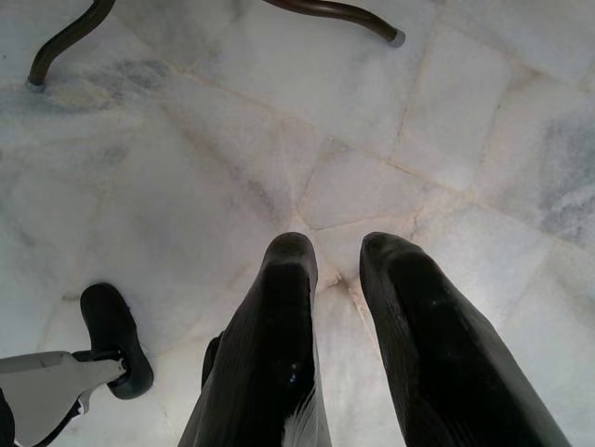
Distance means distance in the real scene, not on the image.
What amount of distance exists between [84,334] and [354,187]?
0.531 metres

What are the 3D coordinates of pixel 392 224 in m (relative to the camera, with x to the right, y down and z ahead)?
(0.164, 0.010, 0.650)

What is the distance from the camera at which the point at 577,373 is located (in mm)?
642

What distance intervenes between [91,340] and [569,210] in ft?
2.722

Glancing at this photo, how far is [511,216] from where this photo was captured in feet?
2.142

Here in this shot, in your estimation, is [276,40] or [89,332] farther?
[276,40]

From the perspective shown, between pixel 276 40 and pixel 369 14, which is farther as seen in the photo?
pixel 276 40

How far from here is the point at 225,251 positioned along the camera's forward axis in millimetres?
647

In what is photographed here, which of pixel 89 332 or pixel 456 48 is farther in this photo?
pixel 456 48

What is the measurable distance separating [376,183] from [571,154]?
1.143ft

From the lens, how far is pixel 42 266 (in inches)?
25.53

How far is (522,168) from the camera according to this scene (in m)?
0.657

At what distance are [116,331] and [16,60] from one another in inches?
20.41

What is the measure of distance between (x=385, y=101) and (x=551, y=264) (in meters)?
0.404

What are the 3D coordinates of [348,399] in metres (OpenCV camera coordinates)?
(0.085, 0.307, 0.639)

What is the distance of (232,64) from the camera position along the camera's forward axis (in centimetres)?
66.7

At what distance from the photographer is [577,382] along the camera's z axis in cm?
64.1

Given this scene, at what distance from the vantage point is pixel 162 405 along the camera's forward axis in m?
0.637

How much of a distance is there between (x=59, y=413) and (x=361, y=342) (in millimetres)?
436

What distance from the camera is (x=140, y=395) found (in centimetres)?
61.9

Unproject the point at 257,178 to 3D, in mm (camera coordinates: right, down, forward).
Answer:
(-70, -71, 655)
